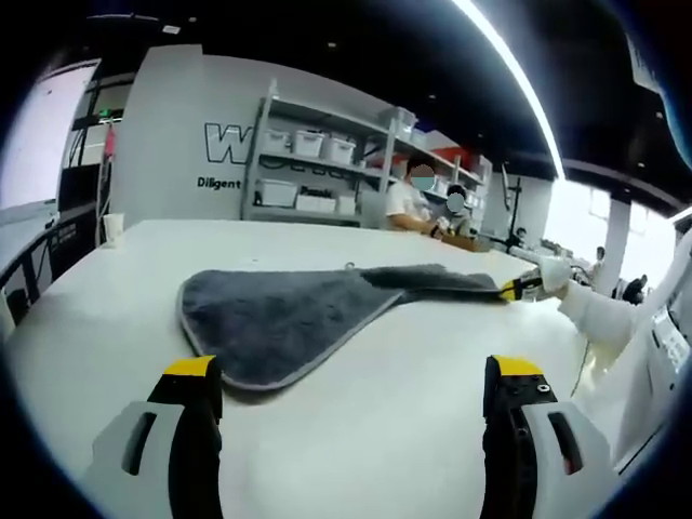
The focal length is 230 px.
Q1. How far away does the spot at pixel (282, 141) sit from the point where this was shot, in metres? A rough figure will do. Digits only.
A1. 2.0

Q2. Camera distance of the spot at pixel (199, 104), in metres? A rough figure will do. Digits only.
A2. 1.7

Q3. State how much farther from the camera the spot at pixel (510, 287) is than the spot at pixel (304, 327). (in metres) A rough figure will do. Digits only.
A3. 0.2

